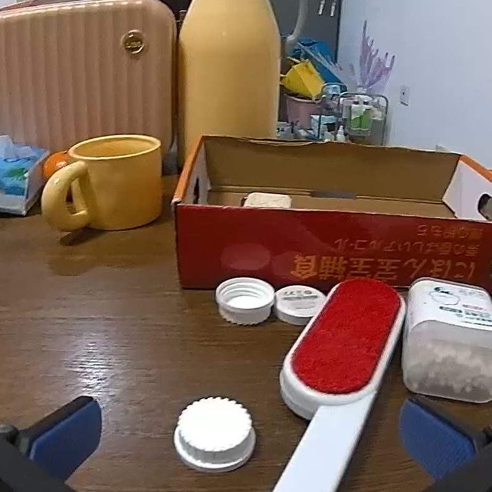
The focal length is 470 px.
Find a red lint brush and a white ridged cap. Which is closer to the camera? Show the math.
Red lint brush: pixel (339, 356), depth ≈ 25.8 cm
White ridged cap: pixel (215, 435), depth ≈ 22.2 cm
Depths: 22.2 < 25.8
Closer: white ridged cap
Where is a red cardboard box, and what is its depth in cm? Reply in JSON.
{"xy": [355, 249], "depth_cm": 34.7}
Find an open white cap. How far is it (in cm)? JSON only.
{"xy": [245, 301], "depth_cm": 32.6}
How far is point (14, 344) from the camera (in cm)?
29.5
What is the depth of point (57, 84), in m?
0.516
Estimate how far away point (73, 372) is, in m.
0.277
